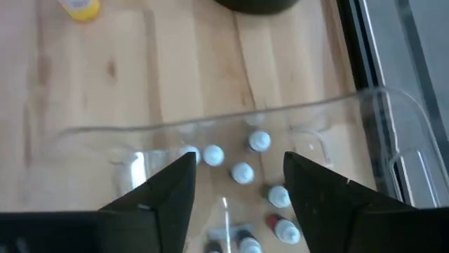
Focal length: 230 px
Input: Distance of the white cap at x=212, y=153 from the gripper fingertips?
(1) 0.164 m
(2) 0.048 m
(3) 0.303 m
(4) 0.089 m
Output: (4)
Input: Give the straight-line distance between the small bottle at x=283, y=227 and the tool tip.
(1) 0.122 m
(2) 0.073 m
Output: (1)
